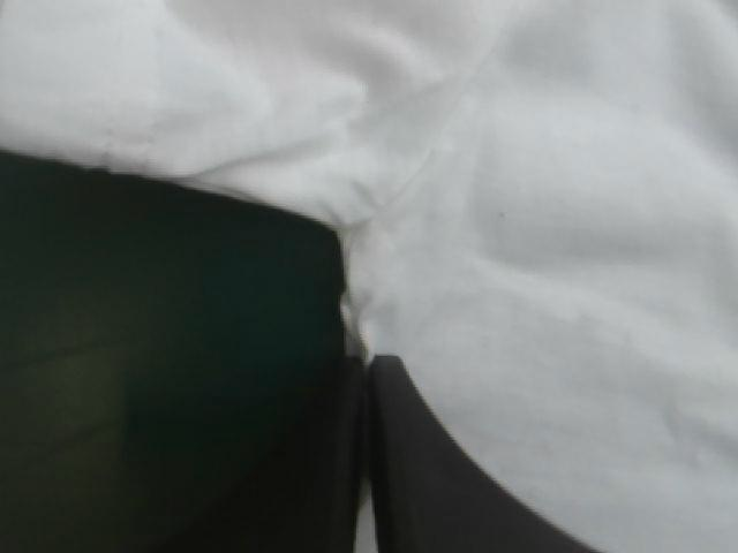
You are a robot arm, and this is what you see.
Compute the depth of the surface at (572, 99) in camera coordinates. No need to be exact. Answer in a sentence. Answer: The surface at (572, 99) has a depth from the camera of 126 mm.
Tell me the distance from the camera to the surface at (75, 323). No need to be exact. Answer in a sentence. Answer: The surface at (75, 323) lies at roughly 116 mm from the camera.
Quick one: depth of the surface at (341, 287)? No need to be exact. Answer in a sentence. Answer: The distance between the camera and the surface at (341, 287) comes out to 120 mm.
